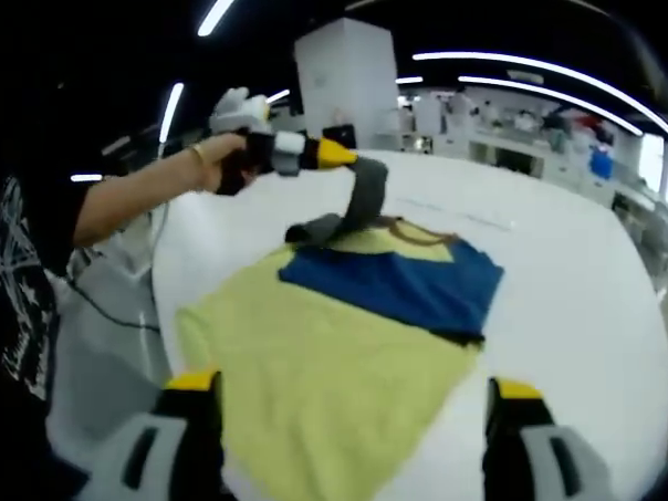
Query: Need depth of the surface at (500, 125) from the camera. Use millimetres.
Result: The surface at (500, 125) sits about 3745 millimetres away.
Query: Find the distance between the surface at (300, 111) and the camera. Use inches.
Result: The camera is 117.1 inches from the surface at (300, 111).
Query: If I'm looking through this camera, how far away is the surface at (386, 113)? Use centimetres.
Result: I'd estimate 239.4 centimetres.
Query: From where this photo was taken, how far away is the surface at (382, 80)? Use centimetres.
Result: Looks like 255.1 centimetres.
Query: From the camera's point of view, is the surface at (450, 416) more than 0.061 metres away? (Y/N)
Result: Y
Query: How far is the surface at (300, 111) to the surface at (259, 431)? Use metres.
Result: They're about 3.620 metres apart.
